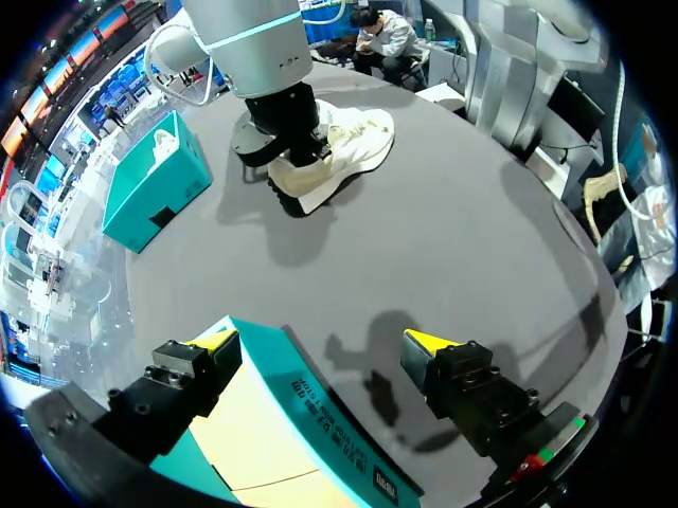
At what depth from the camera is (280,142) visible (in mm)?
239

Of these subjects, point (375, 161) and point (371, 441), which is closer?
point (371, 441)

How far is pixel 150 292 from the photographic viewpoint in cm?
39.0

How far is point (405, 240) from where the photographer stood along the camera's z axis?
1.105 feet

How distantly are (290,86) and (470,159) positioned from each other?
15.25 inches

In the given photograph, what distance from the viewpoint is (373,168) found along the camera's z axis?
0.401 metres

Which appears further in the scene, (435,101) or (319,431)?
(435,101)

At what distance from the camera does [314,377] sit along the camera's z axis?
0.276 m

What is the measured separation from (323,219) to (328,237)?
36mm

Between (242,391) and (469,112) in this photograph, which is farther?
(469,112)

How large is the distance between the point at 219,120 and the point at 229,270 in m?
0.611

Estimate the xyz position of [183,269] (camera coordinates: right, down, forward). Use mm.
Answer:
(-309, 33, 395)

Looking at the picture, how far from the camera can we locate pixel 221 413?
0.254m

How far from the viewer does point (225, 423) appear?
0.817 ft

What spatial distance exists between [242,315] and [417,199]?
35.5cm

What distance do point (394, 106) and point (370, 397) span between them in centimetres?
63.5

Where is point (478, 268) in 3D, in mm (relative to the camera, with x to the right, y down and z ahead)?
(228, 23, 296)

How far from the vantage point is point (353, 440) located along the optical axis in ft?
0.659

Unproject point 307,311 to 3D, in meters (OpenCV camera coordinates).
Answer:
(-0.036, 0.085, 0.321)

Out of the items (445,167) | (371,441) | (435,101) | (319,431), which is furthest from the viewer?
(435,101)

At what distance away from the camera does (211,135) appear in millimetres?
587

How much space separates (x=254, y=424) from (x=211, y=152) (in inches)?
26.22

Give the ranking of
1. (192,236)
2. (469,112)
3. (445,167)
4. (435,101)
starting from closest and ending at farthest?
(445,167) → (192,236) → (469,112) → (435,101)
